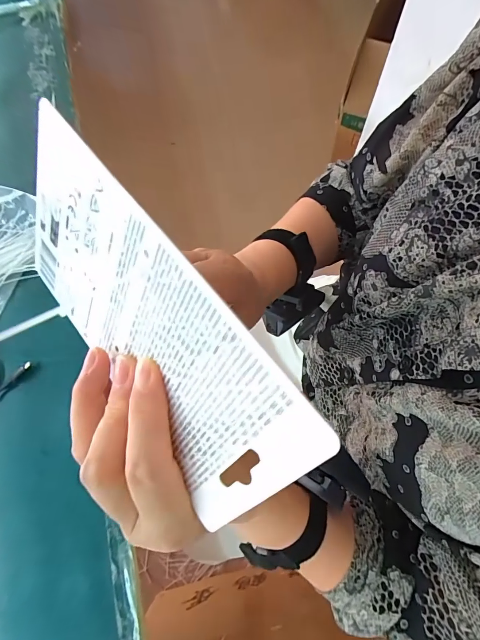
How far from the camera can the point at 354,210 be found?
0.34m

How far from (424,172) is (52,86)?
0.57 metres

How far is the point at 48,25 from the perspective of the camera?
22.79 inches

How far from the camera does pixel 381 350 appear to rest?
26.9 cm

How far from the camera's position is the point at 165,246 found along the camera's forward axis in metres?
0.12

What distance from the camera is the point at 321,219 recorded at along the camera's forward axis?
34.1cm

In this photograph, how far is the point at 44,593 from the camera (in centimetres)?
33.5

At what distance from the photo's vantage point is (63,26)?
57.9 centimetres

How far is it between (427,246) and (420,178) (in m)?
0.06

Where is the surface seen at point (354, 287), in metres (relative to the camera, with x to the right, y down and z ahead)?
(0.099, -0.028, 0.288)

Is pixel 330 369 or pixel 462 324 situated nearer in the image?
pixel 462 324

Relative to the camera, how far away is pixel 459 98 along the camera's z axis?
204 millimetres

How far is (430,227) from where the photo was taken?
0.691 feet

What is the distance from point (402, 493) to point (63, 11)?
851 mm

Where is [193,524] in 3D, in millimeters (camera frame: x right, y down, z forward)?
(-22, 96, 158)

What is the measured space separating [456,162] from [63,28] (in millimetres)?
685

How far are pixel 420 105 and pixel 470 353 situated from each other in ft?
0.56

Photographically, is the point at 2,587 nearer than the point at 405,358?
No

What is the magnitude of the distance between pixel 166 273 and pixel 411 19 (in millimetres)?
810

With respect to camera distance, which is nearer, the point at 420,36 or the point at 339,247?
the point at 339,247

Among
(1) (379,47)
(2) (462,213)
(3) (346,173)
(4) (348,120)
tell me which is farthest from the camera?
(4) (348,120)

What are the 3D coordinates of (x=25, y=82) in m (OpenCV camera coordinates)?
(-0.333, -0.370, 0.543)

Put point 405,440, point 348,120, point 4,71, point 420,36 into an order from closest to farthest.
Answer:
1. point 405,440
2. point 4,71
3. point 420,36
4. point 348,120
